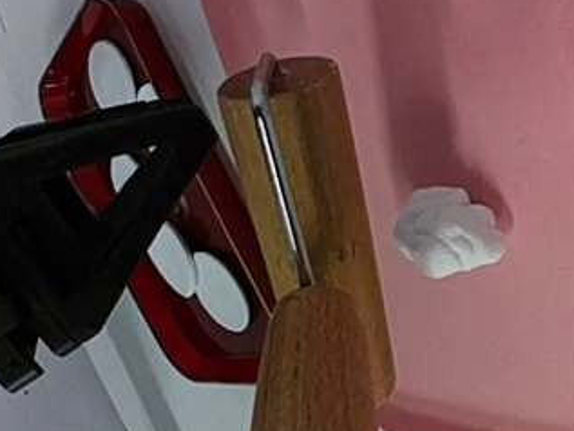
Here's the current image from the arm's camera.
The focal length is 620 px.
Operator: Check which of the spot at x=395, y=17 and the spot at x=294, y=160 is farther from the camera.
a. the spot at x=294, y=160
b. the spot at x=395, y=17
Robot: b. the spot at x=395, y=17
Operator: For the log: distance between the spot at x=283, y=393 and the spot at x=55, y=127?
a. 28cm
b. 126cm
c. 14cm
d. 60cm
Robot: c. 14cm
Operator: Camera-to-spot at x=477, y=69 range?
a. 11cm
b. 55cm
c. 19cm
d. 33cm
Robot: c. 19cm
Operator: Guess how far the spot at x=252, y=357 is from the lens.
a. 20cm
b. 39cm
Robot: b. 39cm
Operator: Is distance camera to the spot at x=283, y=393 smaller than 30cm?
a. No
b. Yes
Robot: b. Yes
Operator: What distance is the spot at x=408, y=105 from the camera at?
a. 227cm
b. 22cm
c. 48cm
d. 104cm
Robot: b. 22cm
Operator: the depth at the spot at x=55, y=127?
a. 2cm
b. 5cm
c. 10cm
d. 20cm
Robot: d. 20cm
